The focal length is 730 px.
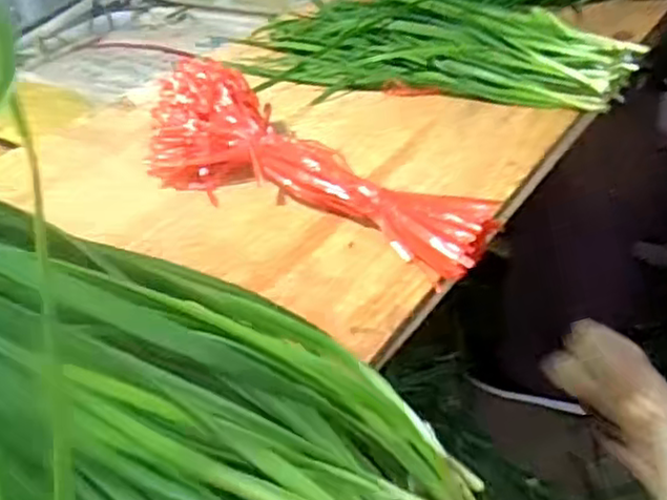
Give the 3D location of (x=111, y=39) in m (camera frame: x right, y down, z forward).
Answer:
(-0.546, -0.519, 1.777)

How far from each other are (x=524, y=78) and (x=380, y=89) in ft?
0.493

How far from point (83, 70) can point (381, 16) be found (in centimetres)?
96.7

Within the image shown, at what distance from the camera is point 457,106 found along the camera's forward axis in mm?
741

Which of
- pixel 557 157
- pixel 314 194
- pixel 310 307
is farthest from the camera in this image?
pixel 557 157

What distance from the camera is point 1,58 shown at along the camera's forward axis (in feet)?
0.624

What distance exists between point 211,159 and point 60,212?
135 mm

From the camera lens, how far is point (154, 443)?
23.9cm

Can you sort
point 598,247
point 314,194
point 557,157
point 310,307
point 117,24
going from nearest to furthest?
point 310,307
point 314,194
point 557,157
point 598,247
point 117,24

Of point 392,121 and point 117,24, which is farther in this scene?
point 117,24

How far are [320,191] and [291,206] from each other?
0.112 feet

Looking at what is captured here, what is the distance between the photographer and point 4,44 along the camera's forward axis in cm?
19.0

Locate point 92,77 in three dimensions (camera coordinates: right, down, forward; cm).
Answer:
(-51.3, -36.9, 153.9)

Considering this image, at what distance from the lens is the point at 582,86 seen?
0.701 metres

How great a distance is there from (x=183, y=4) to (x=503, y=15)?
1.310 meters

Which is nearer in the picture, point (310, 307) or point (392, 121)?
point (310, 307)

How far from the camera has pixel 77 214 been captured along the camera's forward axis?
0.604m

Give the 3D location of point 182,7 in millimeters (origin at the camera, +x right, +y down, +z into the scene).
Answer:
(-391, -626, 1873)

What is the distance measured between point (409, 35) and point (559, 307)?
22.31 inches

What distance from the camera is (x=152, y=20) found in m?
1.861

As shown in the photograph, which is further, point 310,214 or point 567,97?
point 567,97

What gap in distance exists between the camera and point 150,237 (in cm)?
57.9

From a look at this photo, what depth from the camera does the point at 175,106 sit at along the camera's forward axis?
2.046ft
